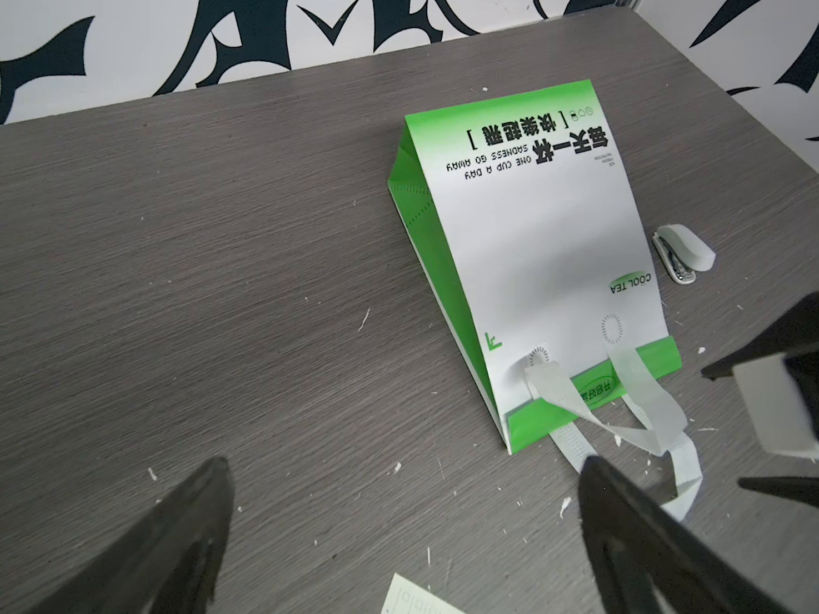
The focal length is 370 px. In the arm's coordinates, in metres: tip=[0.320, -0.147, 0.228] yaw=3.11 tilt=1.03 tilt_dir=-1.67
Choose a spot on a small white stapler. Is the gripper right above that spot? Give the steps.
Small white stapler: pixel (686, 256)
Where the gripper would land: (364, 500)
Offset right in the image ≈ 0.329 m
Offset up in the image ≈ 0.209 m
Image right, in the arm's axes = (cos(yaw), sin(yaw)) = (cos(3.11), sin(3.11)) = (-1.000, 0.032)
Image up, in the arm's axes = (-sin(yaw), cos(yaw)) = (-0.032, -1.000)
Move = offset right × image right + offset up × image up = 0.329 × (-1.000, 0.032) + 0.209 × (-0.032, -1.000) = (-0.336, -0.198) m
Goal = tip + move = (0.320, -0.147) + (-0.336, -0.198) = (-0.016, -0.345) m
Distance to move = √((-0.336)² + (-0.198)²) = 0.390 m
Lined up (within 0.02 m)? 0.390 ≥ 0.02, so no
